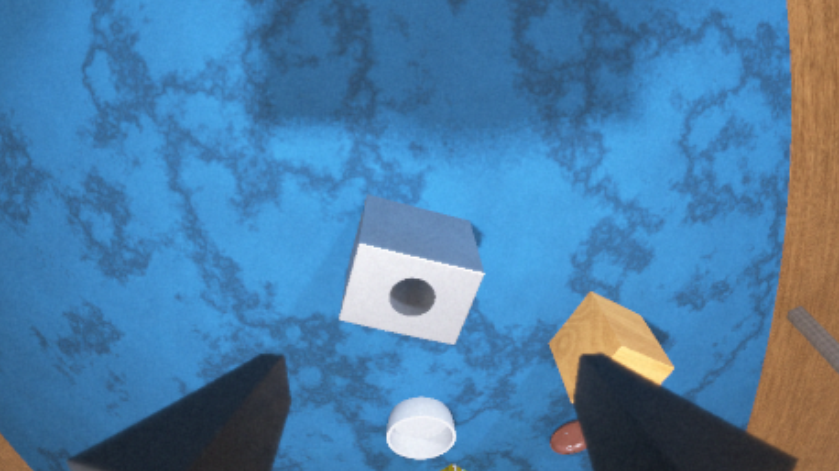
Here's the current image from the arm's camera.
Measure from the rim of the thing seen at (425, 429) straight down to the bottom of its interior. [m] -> Approx. 0.02 meters.
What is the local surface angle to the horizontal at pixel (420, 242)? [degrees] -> Approx. 90°.
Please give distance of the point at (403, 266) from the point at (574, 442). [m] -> Approx. 0.32 meters.
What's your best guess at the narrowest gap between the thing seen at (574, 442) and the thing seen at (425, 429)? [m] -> Approx. 0.10 meters.
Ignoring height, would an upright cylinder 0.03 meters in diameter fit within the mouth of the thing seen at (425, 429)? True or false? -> True.
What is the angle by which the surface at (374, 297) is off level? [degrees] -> Approx. 0°.
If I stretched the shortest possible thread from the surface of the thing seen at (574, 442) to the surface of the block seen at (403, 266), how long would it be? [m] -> Approx. 0.21 meters.
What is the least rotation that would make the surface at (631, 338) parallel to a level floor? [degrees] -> Approx. 90°.
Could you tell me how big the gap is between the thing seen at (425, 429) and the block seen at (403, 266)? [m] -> Approx. 0.12 meters.
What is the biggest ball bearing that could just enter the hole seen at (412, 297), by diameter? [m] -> Approx. 0.03 meters.
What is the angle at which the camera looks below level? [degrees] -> Approx. 63°.
